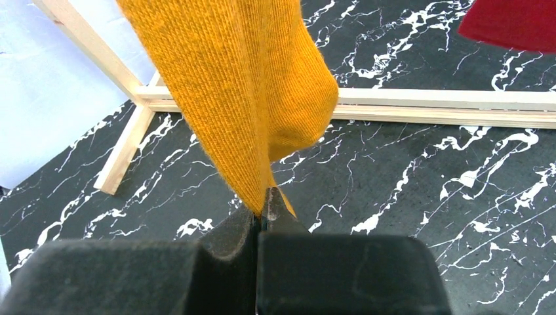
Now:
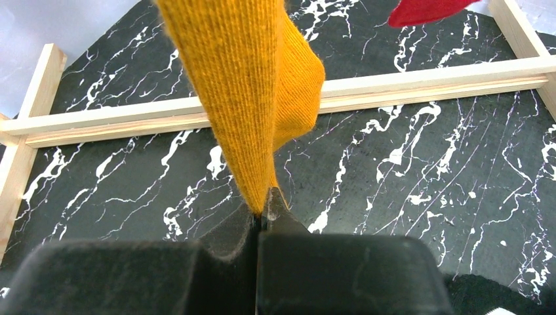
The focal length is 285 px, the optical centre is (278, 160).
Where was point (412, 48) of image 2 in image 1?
[518, 69]
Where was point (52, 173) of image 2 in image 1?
[161, 132]
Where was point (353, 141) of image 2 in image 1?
[423, 154]
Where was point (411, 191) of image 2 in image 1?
[477, 217]
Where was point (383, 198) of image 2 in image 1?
[442, 216]
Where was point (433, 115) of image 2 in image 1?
[527, 144]
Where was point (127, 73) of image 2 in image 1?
hidden
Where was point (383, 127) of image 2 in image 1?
[460, 146]
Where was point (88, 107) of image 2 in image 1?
hidden
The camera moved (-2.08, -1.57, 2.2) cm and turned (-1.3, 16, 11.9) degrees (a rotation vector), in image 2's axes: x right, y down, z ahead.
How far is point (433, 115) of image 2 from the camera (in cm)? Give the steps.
Match in image 1: (527, 144)
Lens distortion: small
With the camera's turn undone = (527, 144) rotated by (1.3, -16, -11.9) degrees = (405, 105)
Shift in x = 405 - 433 = -28 px
Pixels from centre = 405 - 278 = 127 px
Depth = (focal length * move right - pixels from centre * move ahead) / shift = (285 * (-2.08) - 127 * 2.2) / (-28) = (-592.8 - 279.4) / (-28) = -872.2 / (-28) = 31.2 cm
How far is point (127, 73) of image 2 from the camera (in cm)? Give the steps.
Match in image 1: hidden, so can't triangulate
Depth by eye: about 36.5 cm
